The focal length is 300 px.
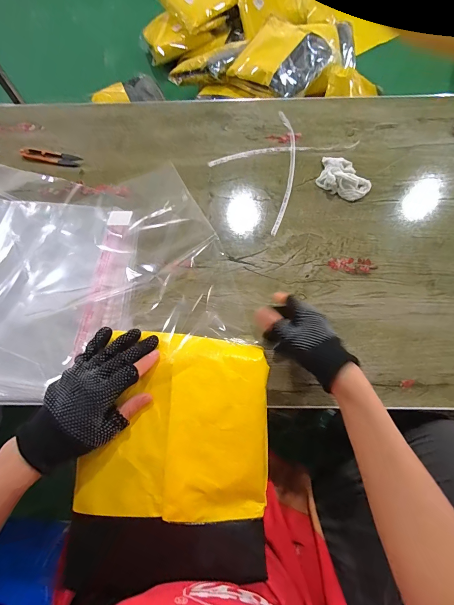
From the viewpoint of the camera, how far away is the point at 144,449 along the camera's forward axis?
32.8 centimetres

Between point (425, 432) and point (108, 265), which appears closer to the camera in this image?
point (425, 432)

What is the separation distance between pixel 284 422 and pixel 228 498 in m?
0.479

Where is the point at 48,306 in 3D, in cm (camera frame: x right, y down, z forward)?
(-26.9, 0.6, 45.0)

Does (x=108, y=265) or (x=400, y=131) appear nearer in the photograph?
(x=108, y=265)

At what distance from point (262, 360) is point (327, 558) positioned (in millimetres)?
268

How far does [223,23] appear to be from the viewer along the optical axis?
4.132 feet

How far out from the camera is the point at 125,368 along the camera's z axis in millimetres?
332

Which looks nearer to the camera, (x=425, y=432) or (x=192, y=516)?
(x=192, y=516)

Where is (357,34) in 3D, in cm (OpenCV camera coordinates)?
(58.9, -121.2, 134.6)

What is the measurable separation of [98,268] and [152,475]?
1.051 feet

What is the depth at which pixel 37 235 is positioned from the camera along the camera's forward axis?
0.516m

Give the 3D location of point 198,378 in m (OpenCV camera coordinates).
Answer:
(-0.033, 0.088, 0.346)

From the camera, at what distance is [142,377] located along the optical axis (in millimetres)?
353

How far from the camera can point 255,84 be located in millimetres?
984

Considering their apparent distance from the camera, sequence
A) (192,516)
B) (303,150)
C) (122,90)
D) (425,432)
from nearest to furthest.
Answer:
(192,516) → (425,432) → (303,150) → (122,90)

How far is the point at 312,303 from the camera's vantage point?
0.457 m

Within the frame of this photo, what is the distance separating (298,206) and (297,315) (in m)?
0.238

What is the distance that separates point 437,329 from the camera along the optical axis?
0.439m

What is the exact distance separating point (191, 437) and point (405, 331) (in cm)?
33.8

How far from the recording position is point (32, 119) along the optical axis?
621 mm

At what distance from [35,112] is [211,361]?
0.662 m

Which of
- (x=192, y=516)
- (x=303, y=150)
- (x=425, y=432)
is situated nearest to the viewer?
(x=192, y=516)
